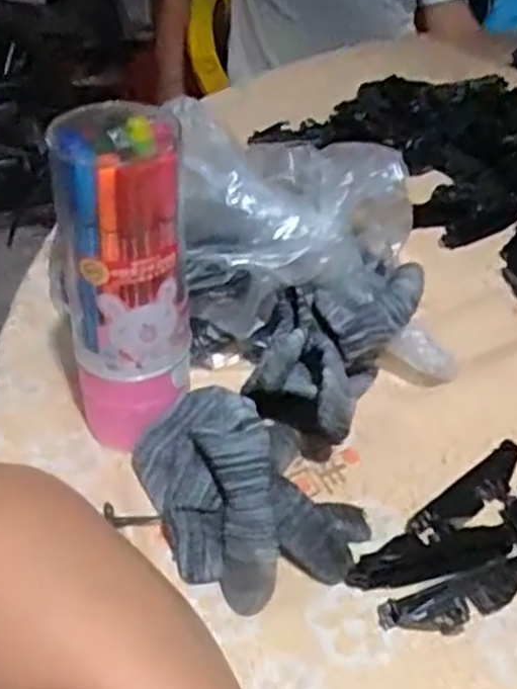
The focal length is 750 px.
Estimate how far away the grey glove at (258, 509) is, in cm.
36.1
